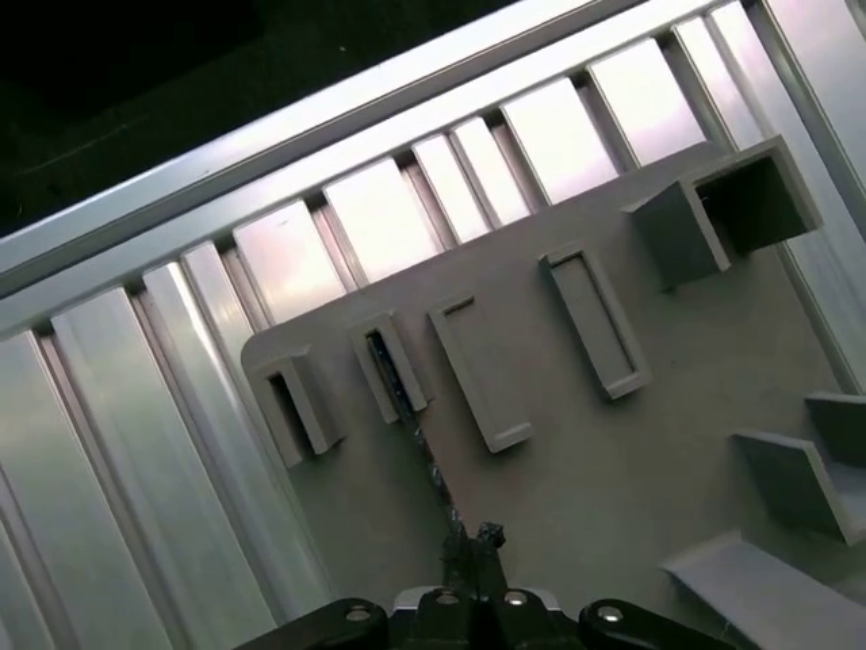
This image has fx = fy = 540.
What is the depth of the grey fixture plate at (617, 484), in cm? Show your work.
Real size ≈ 20.6 cm
Opposite edges: (321, 550), (815, 338)
Size in the image = √((815 − 321)² + (550 − 338)²) = 538 px
Distance from the camera = focal length × real size ÷ size in the image = 540 × 20.6 ÷ 538 = 20.7 cm
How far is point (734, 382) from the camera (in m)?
0.205
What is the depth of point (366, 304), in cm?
20.5
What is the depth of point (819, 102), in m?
0.217
